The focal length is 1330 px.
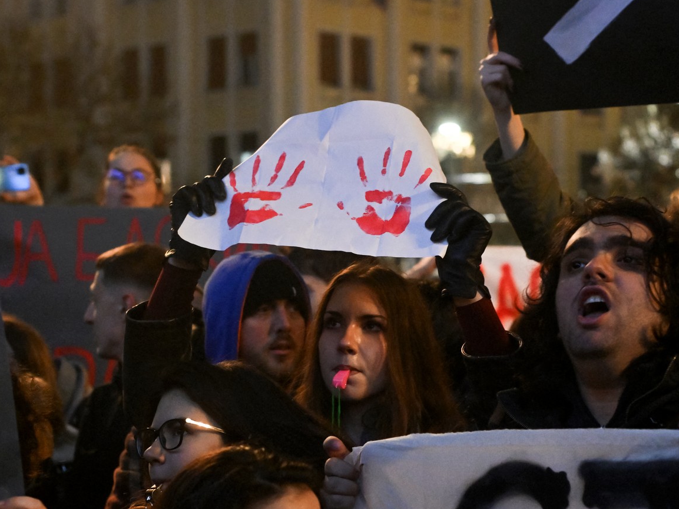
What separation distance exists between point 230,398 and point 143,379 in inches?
17.5

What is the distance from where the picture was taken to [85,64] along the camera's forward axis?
34.6 meters

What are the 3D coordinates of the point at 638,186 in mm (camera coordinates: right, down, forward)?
(5476, -1250, 24427)

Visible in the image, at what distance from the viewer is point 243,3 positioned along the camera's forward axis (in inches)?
1425

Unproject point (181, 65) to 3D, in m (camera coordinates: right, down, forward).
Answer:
(-4.34, -5.20, 36.73)

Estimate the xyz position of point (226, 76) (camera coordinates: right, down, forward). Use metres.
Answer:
(-3.08, -4.85, 36.45)

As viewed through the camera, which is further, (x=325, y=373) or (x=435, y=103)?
(x=435, y=103)

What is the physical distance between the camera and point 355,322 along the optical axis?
11.1ft

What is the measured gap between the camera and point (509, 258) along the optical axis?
6700 millimetres

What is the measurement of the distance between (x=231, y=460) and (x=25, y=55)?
96.6ft

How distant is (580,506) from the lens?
8.20ft

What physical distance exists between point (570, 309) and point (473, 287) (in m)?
0.23

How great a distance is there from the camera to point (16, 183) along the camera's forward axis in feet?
21.1

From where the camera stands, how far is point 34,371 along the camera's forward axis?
13.1 feet

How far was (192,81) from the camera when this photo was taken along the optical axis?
37007 millimetres

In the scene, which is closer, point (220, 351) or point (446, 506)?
point (446, 506)

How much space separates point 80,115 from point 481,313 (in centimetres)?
3173

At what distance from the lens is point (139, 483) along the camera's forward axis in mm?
3295

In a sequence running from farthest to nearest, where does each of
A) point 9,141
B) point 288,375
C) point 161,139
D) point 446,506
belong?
1. point 161,139
2. point 9,141
3. point 288,375
4. point 446,506

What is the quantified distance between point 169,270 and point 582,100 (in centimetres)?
108

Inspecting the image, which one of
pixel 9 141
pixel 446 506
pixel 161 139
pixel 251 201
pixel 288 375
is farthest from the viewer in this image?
pixel 161 139

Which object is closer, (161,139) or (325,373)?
(325,373)

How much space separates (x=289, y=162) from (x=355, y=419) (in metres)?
0.68
